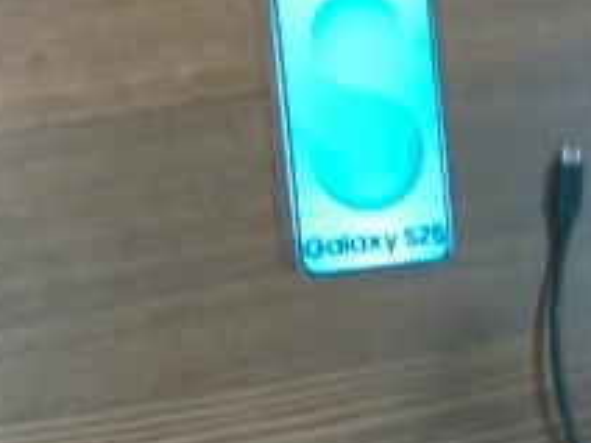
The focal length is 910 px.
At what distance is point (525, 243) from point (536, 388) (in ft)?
0.22

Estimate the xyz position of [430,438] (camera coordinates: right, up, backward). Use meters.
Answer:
(0.062, -0.100, -0.411)

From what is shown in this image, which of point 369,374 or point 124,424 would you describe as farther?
point 369,374

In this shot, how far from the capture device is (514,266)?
422mm

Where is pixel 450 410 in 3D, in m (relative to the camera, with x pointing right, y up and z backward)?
(0.071, -0.088, -0.413)

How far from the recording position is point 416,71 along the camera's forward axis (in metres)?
0.41

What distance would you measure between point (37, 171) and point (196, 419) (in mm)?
124

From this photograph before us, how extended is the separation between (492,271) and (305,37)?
0.14 m

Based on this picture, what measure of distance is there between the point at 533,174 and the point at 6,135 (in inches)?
9.21

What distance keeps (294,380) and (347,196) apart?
0.274 ft

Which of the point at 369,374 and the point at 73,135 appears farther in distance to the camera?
the point at 369,374

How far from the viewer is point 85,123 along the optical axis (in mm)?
376

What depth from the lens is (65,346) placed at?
371 millimetres

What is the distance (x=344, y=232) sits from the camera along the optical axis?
1.294ft

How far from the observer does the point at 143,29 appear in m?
0.38

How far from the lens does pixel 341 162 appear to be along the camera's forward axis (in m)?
0.40

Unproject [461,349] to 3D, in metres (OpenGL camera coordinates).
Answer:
(0.076, -0.059, -0.415)

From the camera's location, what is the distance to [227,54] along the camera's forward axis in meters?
0.39

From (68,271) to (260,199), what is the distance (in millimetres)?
87

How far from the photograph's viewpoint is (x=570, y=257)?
0.43 metres
